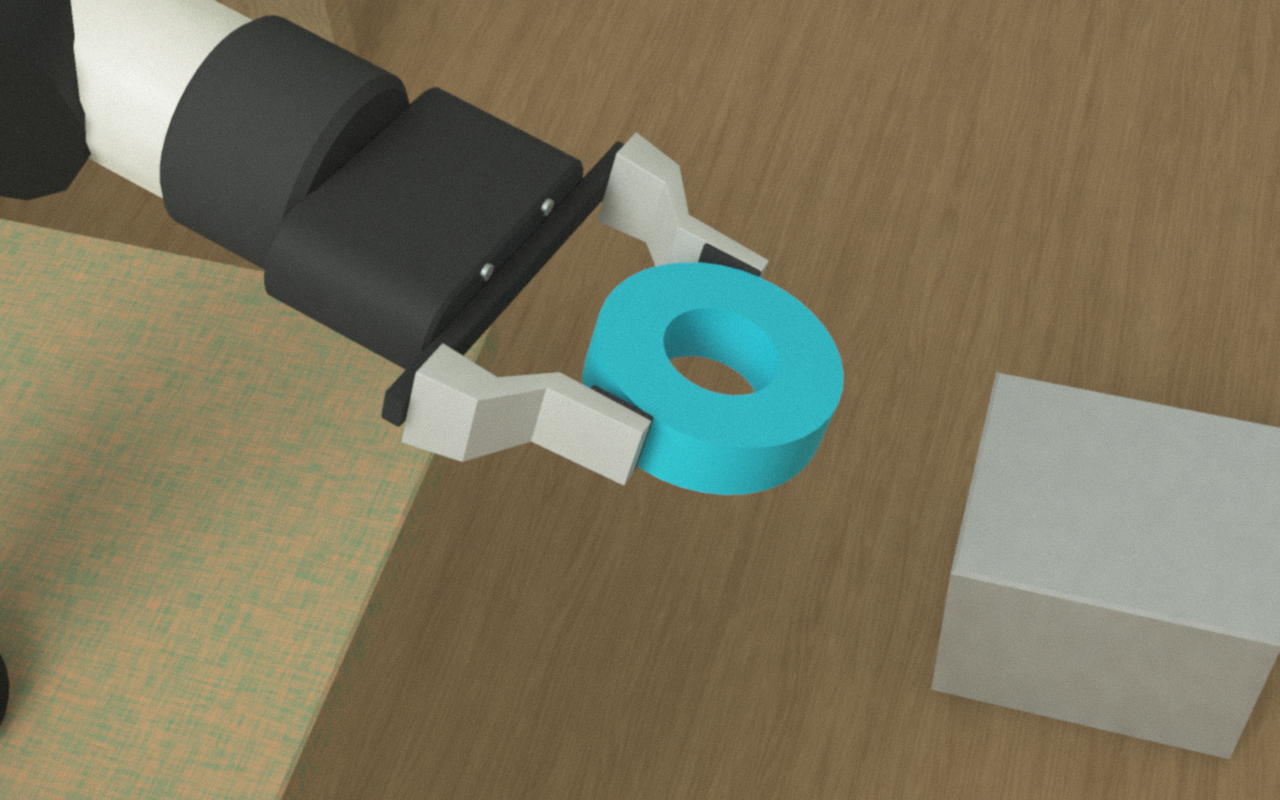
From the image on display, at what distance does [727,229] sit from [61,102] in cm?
179.4

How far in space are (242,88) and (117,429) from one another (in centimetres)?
50.7

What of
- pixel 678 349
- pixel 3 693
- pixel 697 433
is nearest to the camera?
pixel 697 433

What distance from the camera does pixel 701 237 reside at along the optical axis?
513 mm

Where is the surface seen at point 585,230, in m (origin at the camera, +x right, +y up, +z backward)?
(-0.068, 0.212, -2.272)

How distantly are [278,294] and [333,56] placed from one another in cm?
6.8

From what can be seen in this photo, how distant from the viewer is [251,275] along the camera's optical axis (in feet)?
3.324

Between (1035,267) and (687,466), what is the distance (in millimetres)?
1802

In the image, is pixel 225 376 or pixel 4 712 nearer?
pixel 4 712

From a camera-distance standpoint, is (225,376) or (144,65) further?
(225,376)

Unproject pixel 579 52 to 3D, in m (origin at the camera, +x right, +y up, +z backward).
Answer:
(-0.082, 0.472, -2.473)

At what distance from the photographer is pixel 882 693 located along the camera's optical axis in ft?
6.104

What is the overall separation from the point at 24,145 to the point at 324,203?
0.318 feet

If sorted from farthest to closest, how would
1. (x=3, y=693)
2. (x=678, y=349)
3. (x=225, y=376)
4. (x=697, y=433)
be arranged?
(x=225, y=376), (x=3, y=693), (x=678, y=349), (x=697, y=433)

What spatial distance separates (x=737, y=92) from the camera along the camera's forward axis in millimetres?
2411

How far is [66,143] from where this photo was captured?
50.6 cm

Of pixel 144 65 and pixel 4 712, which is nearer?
pixel 144 65

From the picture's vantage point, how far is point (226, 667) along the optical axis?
86.2 centimetres

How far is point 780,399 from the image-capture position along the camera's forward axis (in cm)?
47.8

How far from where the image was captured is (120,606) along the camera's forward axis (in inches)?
34.84

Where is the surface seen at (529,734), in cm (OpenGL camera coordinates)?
(-11.2, -34.0, -185.1)

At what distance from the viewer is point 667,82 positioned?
2.429 meters

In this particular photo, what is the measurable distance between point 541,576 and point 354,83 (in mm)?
1503
